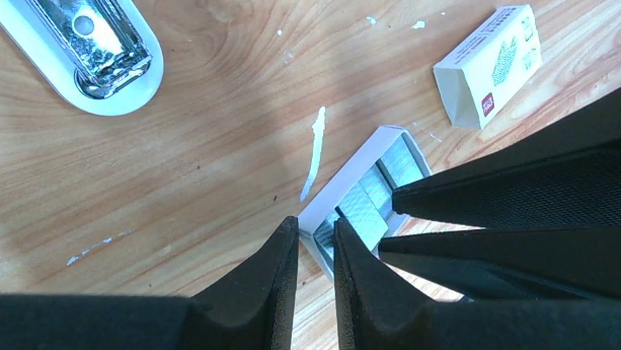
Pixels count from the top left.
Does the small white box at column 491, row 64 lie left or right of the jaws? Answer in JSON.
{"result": "right"}
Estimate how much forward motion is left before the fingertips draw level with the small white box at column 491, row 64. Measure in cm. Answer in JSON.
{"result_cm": 7.2}
